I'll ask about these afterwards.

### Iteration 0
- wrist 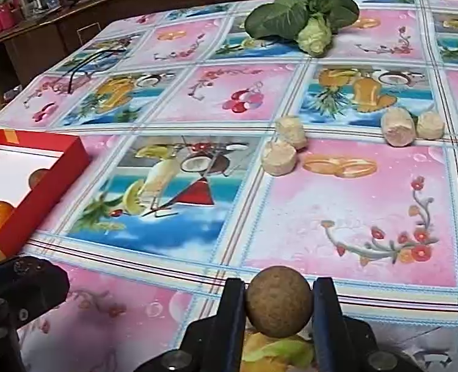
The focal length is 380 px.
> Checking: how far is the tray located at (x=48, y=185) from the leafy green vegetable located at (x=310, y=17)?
The real-world distance between the tray located at (x=48, y=185) and the leafy green vegetable located at (x=310, y=17) is approximately 13.1 inches.

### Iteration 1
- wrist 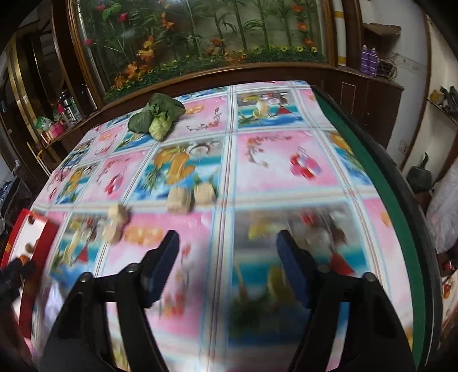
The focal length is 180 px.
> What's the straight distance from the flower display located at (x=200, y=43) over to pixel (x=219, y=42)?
The flower display located at (x=200, y=43) and pixel (x=219, y=42) are 4.8 inches apart.
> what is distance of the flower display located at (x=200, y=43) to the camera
The flower display located at (x=200, y=43) sits 33.6 inches from the camera.
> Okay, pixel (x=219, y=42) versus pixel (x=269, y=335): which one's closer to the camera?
Between pixel (x=219, y=42) and pixel (x=269, y=335), the one closer to the camera is pixel (x=269, y=335).
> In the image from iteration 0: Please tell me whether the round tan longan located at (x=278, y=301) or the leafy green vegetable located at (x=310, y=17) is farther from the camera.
Of the round tan longan located at (x=278, y=301) and the leafy green vegetable located at (x=310, y=17), the more distant from the viewpoint is the leafy green vegetable.
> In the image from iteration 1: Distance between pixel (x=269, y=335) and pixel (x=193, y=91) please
Going straight from pixel (x=269, y=335) to pixel (x=193, y=91) covers 47.2 inches.

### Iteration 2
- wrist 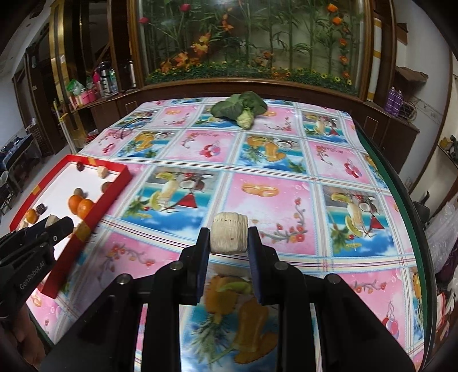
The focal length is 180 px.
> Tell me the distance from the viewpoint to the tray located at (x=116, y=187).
The camera is separated from the tray located at (x=116, y=187) by 9.8 inches.
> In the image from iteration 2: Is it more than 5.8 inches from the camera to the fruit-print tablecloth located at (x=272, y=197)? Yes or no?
Yes.
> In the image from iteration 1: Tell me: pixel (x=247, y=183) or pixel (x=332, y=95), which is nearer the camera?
Between pixel (x=247, y=183) and pixel (x=332, y=95), the one closer to the camera is pixel (x=247, y=183).
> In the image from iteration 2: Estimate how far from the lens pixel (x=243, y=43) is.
Pixel (x=243, y=43) lies at roughly 36.4 inches from the camera.
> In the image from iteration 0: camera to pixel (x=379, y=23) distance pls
The image puts pixel (x=379, y=23) at a depth of 17.3 inches.
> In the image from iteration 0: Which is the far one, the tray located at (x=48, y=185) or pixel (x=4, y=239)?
Between the tray located at (x=48, y=185) and pixel (x=4, y=239), the greater distance from the camera belongs to the tray located at (x=48, y=185).
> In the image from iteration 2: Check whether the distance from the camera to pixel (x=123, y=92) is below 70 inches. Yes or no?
Yes.
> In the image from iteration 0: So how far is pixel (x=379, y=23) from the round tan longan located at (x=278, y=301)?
Pixel (x=379, y=23) and the round tan longan located at (x=278, y=301) sit about 17.9 inches from each other.
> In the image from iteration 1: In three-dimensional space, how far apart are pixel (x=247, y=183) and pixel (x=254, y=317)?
The distance separating pixel (x=247, y=183) and pixel (x=254, y=317) is roughly 5.5 inches.
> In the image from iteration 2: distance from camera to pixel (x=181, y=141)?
The camera depth at pixel (x=181, y=141) is 14.6 inches.
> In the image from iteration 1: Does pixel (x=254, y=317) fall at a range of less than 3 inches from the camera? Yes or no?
No.
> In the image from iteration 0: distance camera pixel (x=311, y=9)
Looking through the camera, pixel (x=311, y=9) is about 15.6 inches away.
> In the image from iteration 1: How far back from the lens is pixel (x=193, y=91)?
Measured from the camera, pixel (x=193, y=91) is 39.7 inches away.
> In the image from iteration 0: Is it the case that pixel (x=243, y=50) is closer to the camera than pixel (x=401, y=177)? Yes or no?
No.
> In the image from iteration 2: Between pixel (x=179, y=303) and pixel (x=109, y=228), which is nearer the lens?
Of pixel (x=179, y=303) and pixel (x=109, y=228), the one nearer the lens is pixel (x=179, y=303).
